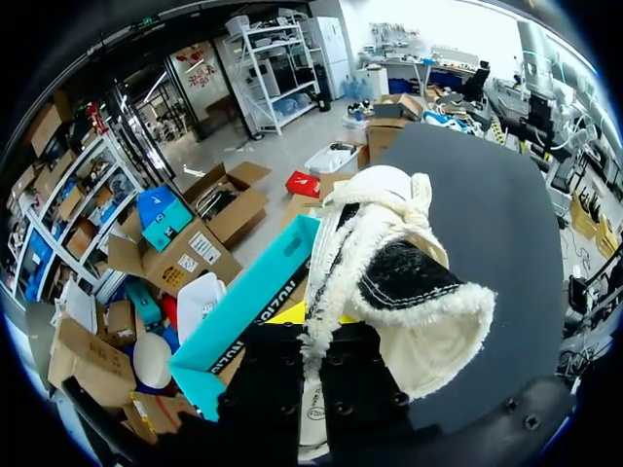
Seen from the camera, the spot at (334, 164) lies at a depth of 60.5 in.
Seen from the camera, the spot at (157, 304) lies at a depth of 39.8 in.
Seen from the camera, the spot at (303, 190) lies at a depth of 59.0 in.
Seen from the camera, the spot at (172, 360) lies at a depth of 8.6 in.
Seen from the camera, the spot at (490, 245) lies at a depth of 13.7 in.
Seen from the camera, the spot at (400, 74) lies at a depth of 125.4 in.
